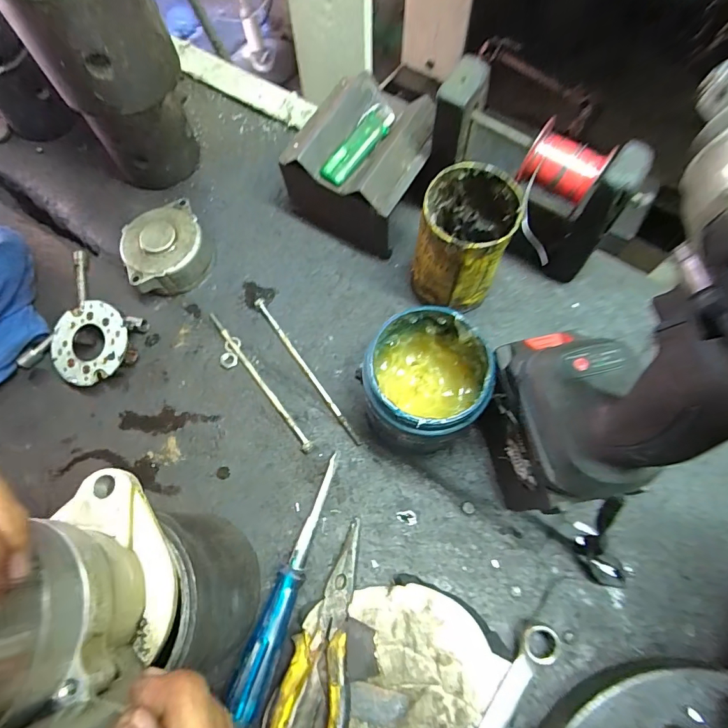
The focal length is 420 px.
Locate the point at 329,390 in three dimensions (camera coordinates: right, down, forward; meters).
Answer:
(-0.032, 0.024, 0.387)

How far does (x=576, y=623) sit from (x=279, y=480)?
10.04 inches

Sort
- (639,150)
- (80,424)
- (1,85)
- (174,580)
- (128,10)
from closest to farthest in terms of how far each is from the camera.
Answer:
(174,580) → (128,10) → (639,150) → (80,424) → (1,85)

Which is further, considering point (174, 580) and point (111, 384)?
point (111, 384)

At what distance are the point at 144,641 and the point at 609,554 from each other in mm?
327

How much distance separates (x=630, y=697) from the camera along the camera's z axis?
27.4cm

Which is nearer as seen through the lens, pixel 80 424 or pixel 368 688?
pixel 368 688

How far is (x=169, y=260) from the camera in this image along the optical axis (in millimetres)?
397

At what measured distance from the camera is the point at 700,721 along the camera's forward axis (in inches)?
10.41

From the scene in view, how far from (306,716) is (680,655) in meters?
0.271

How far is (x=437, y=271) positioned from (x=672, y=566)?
0.975ft

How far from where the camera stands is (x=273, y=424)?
379mm

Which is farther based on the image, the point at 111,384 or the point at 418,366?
the point at 111,384

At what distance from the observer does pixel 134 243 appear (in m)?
0.407

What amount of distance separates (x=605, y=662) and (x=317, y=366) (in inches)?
12.50

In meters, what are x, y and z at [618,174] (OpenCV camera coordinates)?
(0.173, -0.129, 0.287)

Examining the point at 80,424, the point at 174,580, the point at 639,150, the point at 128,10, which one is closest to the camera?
the point at 174,580

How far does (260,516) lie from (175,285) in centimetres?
23.3

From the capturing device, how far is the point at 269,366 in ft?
1.313

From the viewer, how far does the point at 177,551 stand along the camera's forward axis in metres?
0.234

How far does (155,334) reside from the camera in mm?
412

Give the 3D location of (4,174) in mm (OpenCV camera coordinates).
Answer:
(-431, -227, 507)

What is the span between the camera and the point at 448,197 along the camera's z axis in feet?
1.175
